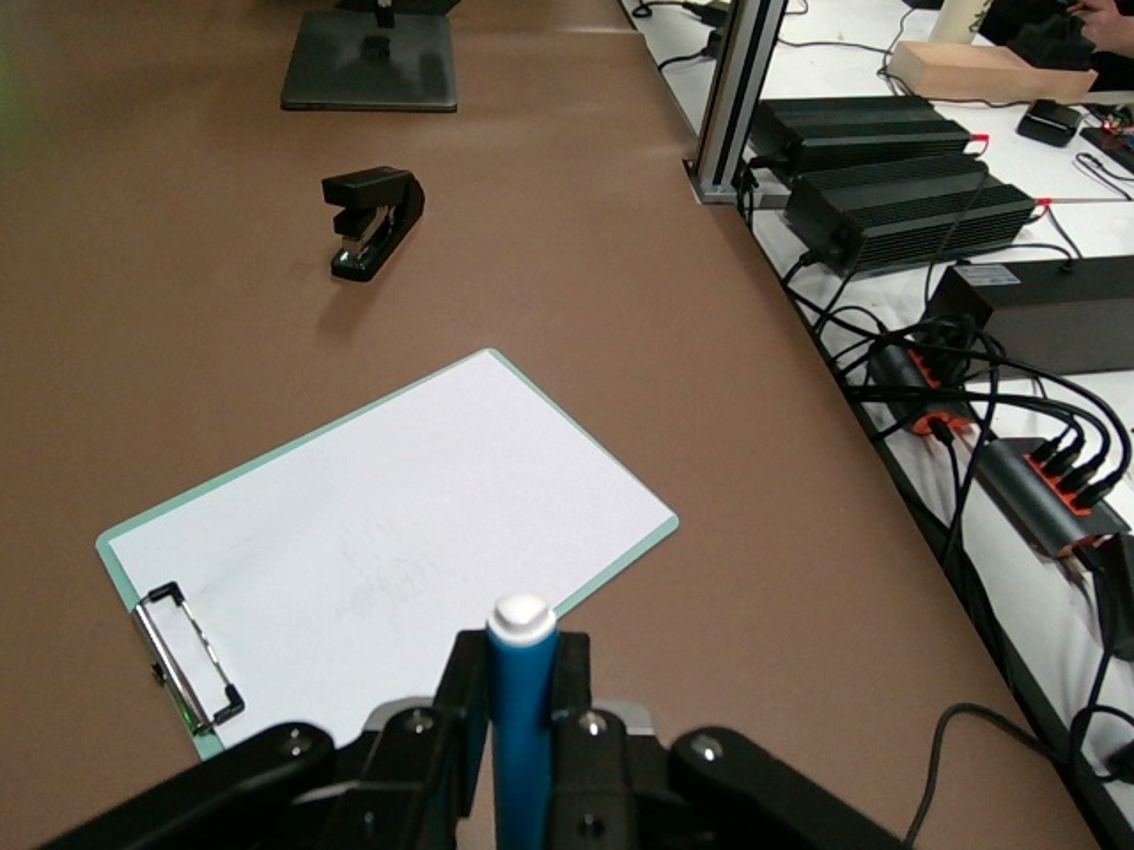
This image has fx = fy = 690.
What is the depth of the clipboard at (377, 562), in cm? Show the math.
Physical size ≈ 31.0 cm
Opposite edges: (155, 670), (607, 453)
Size in the image = √((607 - 155)² + (670 - 453)²) = 501 px
Distance from the camera = focal length · physical size / size in the image = 690 · 31.0 / 501 = 42.7 cm
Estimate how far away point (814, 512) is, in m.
0.495
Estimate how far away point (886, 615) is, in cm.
44.4
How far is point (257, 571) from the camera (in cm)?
41.9
